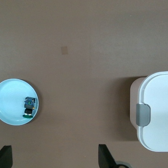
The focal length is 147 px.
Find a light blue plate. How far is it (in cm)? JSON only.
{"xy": [5, 109], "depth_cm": 58.2}
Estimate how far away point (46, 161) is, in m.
0.61
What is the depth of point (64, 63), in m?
0.55
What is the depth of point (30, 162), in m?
0.61
